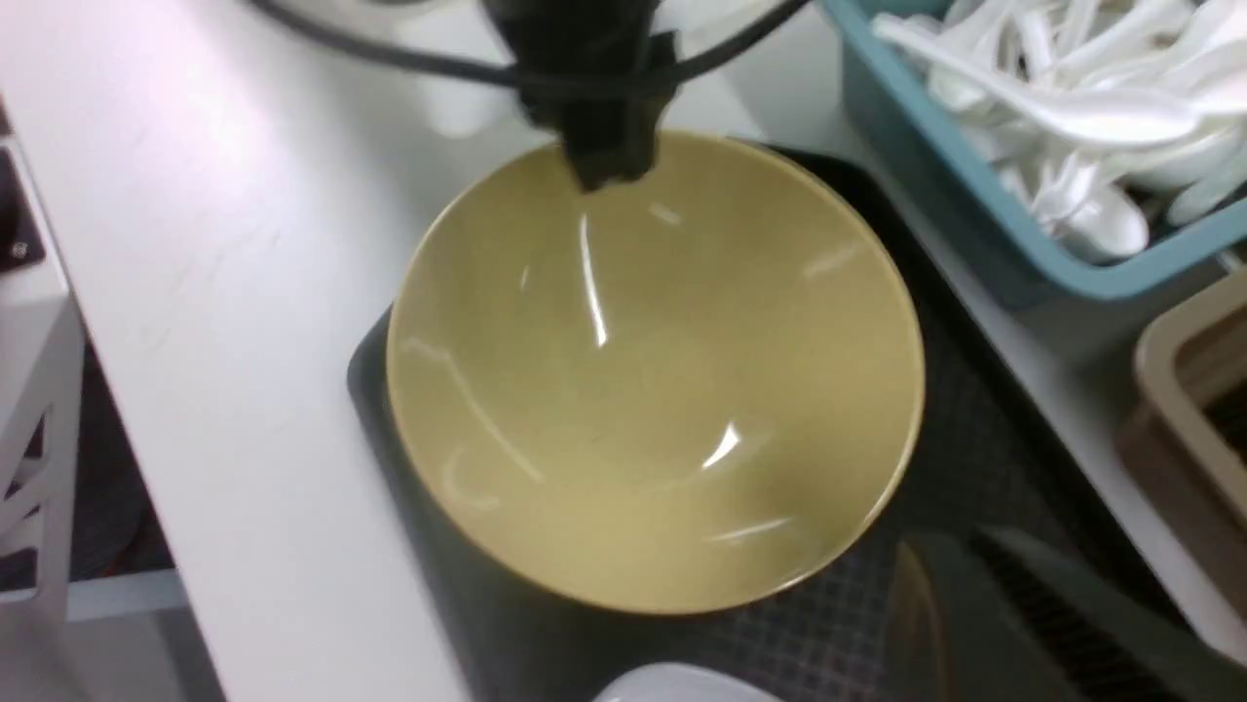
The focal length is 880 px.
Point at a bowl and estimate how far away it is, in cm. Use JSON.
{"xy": [656, 347], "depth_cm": 43.2}
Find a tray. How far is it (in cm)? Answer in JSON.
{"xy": [543, 646], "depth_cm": 39.3}
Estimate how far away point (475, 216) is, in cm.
38.5
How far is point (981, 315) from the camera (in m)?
0.467
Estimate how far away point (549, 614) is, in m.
0.398
